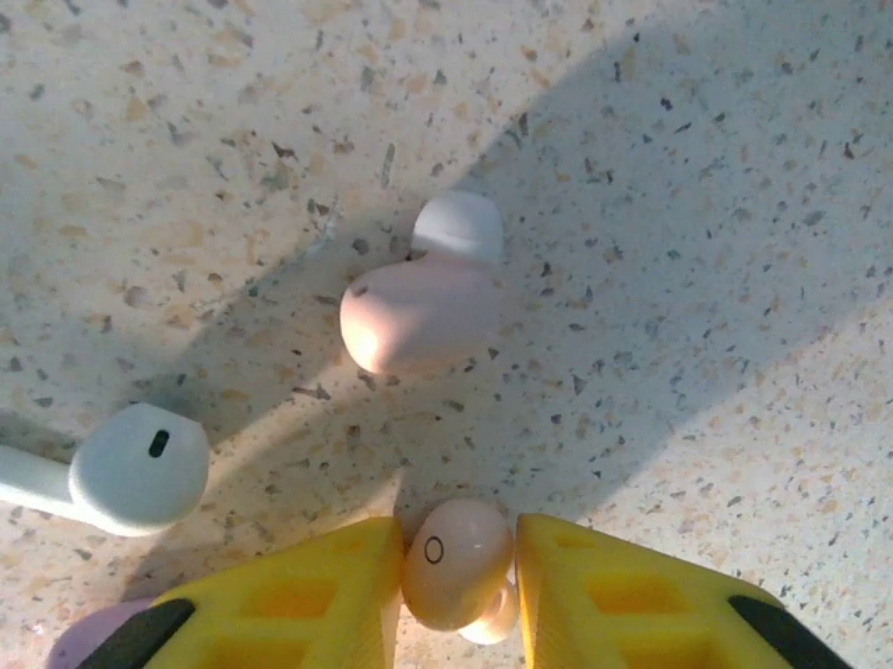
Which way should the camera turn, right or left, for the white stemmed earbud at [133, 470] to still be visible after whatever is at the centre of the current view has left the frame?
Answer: Left.
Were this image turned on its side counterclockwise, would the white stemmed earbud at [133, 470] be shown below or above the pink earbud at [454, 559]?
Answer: Below.
